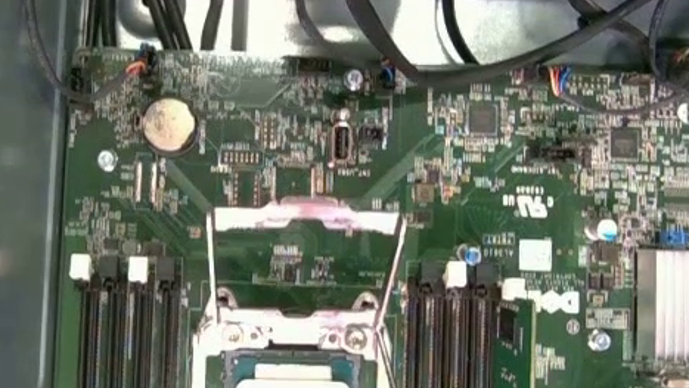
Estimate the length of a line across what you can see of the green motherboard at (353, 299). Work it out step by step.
True size ≈ 22.7 cm
Opposite edges: (60, 286), (640, 312)
Size in the image = √((640 - 60)² + (312 - 286)²) = 581 px
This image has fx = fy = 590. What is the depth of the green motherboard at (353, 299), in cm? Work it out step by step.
Distance = focal length · true size / size in the image = 590 · 22.7 / 581 = 23.1 cm
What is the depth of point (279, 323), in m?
0.220
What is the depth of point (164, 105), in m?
0.222
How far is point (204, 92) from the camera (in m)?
0.229
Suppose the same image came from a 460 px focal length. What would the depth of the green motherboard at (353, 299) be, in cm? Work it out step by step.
Distance = focal length · true size / size in the image = 460 · 22.7 / 581 = 18.0 cm
